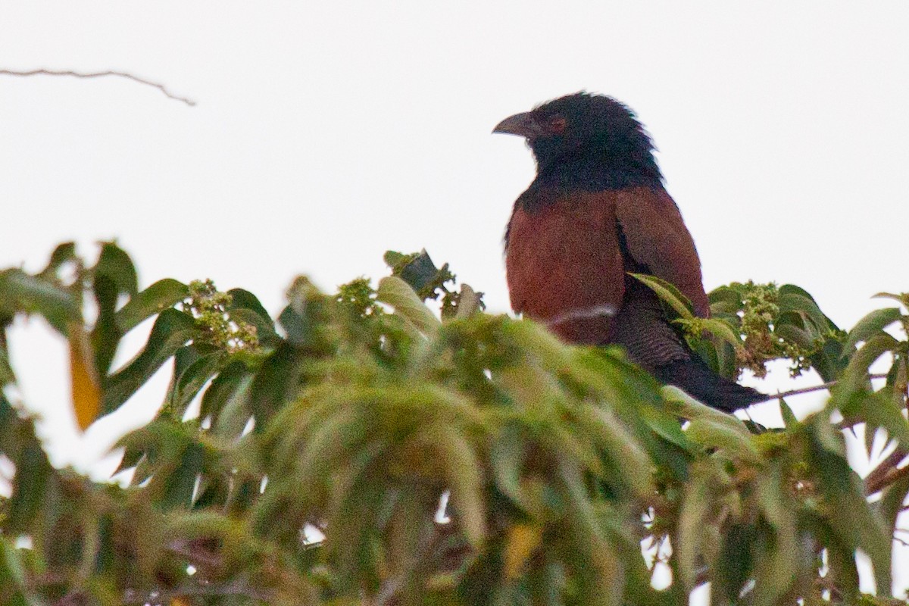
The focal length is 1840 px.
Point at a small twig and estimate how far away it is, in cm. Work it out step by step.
Pixel: (810, 388)
Opposite edges: (754, 402), (885, 374)
Size in pixels = √((885 − 754)² + (402 − 374)²) = 134 px
Real size ≈ 7.3 cm
Depth = focal length × real size ÷ size in pixels = 1840 × 7.3 ÷ 134 = 100.2 cm
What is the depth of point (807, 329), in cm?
111.8
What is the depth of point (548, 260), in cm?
136.4
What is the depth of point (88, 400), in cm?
77.0
